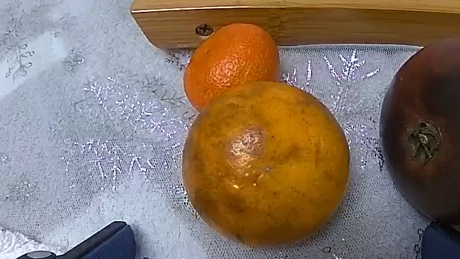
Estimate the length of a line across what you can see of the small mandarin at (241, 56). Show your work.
Physical span ≈ 3.9 cm
Opposite edges: (183, 80), (275, 43)
Apparent span = sqrt((275 - 183)^2 + (80 - 43)^2) = 99 px
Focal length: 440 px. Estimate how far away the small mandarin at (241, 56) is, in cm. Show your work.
Depth = focal length * physical span / apparent span = 440 * 3.9 / 99 = 17.3 cm
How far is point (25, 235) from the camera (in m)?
0.147
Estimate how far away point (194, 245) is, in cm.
14.9
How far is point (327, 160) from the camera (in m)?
0.131
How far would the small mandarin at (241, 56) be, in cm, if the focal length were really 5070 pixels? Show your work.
Depth = focal length * physical span / apparent span = 5070 * 3.9 / 99 = 199.7 cm
